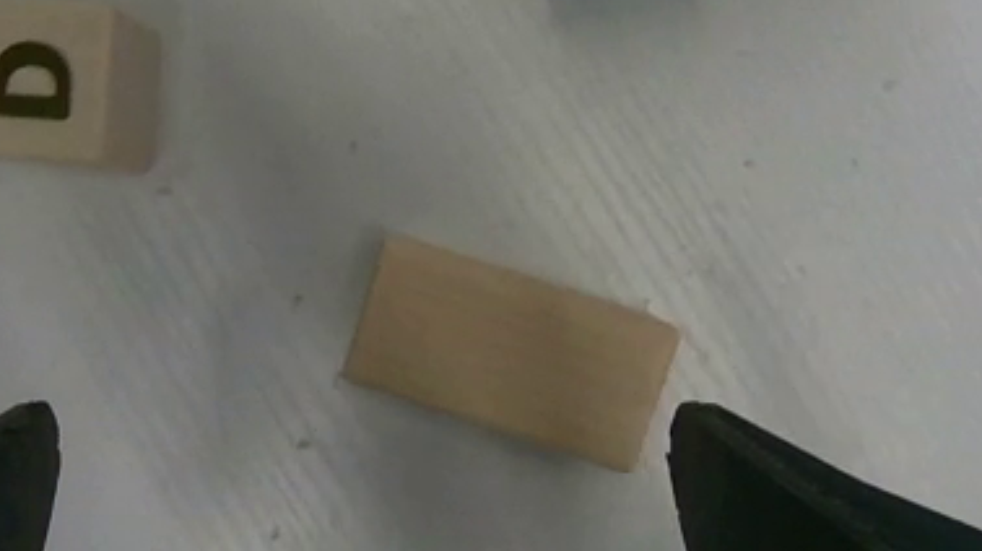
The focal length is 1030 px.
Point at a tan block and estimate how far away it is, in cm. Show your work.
Location: (513, 352)
Endpoints: (363, 306), (658, 400)
Span in the image = √((658 - 363)² + (400 - 306)²) = 310 px
True span ≈ 5.8 cm
Depth = focal length · true span / span in the image = 1030 · 5.8 / 310 = 19.3 cm
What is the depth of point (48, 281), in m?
0.21
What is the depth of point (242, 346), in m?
0.21
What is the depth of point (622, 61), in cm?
20.0
